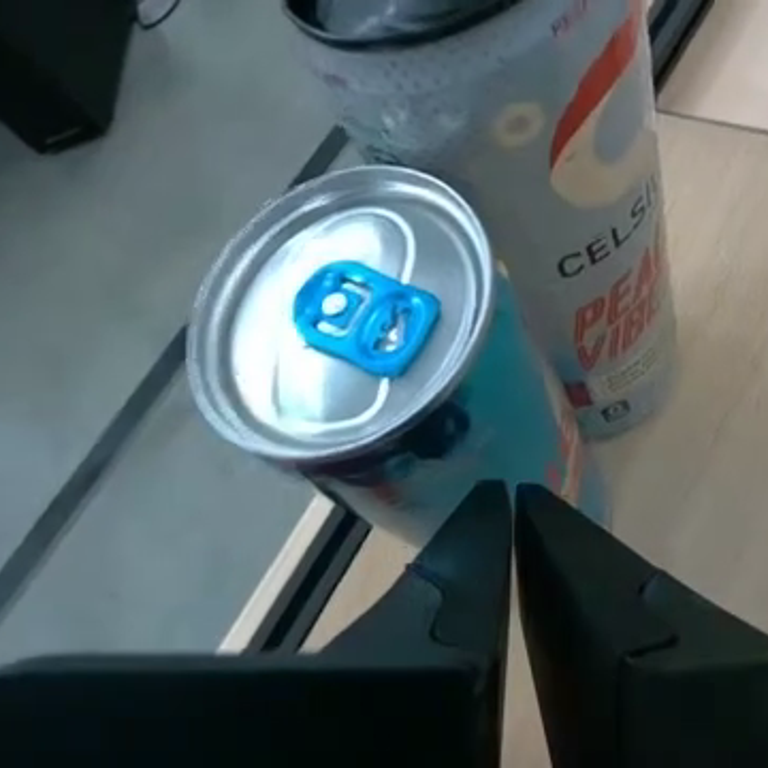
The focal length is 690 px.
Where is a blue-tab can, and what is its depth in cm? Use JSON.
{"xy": [346, 321], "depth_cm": 10.3}
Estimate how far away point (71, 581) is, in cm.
137.5
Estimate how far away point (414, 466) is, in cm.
10.5
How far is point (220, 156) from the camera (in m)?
1.789
